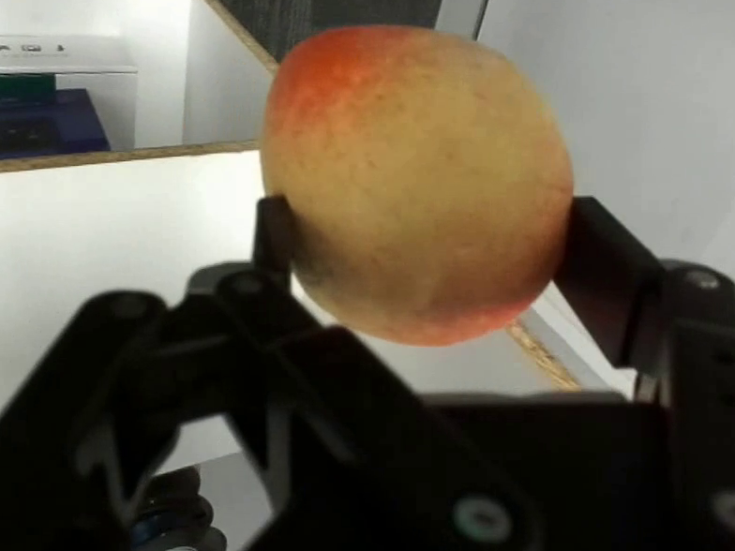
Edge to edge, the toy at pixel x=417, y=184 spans 0.072 meters.
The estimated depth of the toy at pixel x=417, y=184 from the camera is 0.145 meters.
